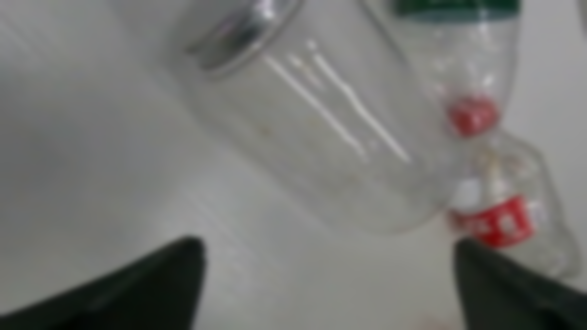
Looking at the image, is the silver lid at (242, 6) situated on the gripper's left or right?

left

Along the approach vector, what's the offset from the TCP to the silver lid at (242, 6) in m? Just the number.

0.054

